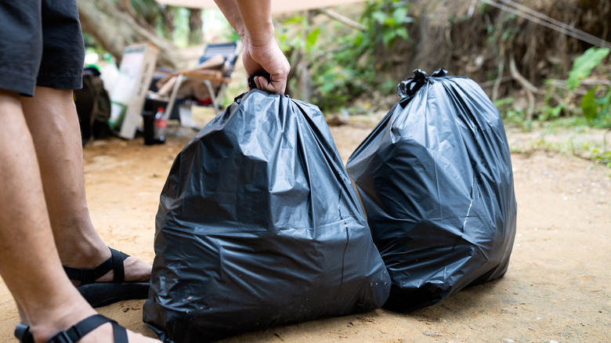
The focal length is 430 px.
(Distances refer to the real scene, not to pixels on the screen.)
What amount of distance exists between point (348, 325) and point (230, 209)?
1.40 ft

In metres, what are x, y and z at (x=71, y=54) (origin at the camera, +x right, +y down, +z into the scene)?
(-0.55, -0.27, 1.01)

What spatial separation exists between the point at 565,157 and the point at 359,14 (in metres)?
5.74

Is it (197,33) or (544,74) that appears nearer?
(544,74)

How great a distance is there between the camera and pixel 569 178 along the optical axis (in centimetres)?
278

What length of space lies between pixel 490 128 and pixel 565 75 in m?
4.09

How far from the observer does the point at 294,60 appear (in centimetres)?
615

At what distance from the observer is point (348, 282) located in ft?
3.34

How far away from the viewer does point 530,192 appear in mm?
2637

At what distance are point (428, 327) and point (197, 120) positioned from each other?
555 cm

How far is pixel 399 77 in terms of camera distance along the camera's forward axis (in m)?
6.78

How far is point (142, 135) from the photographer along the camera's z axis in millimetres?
4902

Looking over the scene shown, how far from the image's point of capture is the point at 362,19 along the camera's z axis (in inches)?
274

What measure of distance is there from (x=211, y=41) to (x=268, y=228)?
12.1 meters

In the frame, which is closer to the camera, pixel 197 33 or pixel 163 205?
pixel 163 205

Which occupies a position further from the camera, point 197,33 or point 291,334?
point 197,33

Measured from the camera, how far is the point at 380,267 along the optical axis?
1103mm

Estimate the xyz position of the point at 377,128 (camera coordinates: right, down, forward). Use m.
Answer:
(0.24, -0.14, 1.43)

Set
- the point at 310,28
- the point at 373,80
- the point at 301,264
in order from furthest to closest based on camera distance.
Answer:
the point at 373,80, the point at 310,28, the point at 301,264

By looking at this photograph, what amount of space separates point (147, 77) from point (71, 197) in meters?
3.70

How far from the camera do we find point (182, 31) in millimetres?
15398

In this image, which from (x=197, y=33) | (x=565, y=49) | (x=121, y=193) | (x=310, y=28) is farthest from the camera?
(x=197, y=33)

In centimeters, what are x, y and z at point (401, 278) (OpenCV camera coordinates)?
(26, 29, 118)
